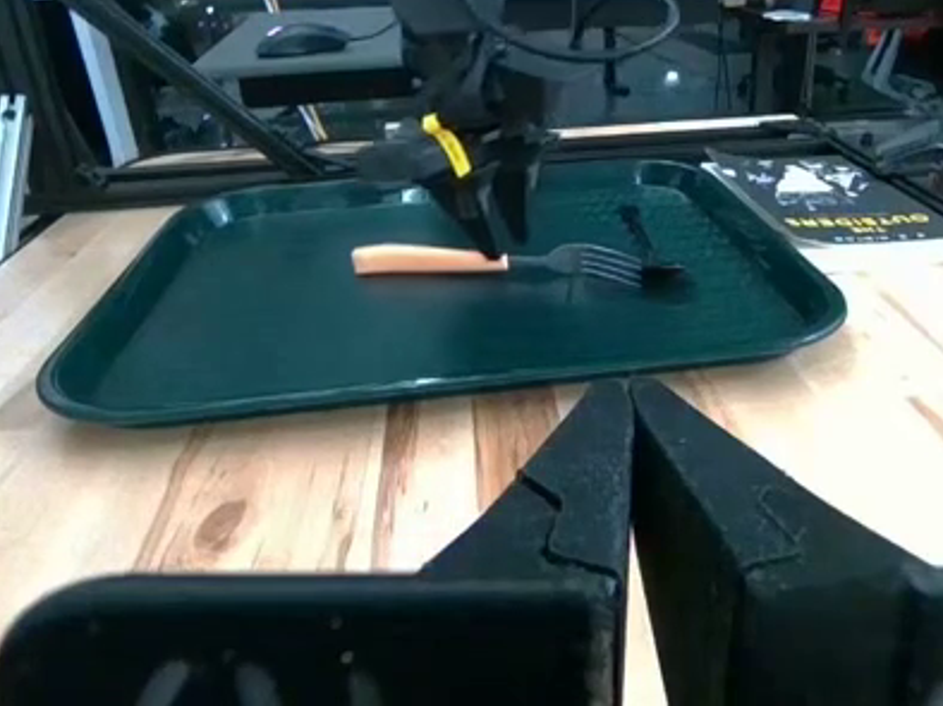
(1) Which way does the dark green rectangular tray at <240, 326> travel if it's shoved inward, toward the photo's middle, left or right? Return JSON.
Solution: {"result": "right"}
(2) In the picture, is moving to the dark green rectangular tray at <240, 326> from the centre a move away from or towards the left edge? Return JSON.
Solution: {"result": "towards"}
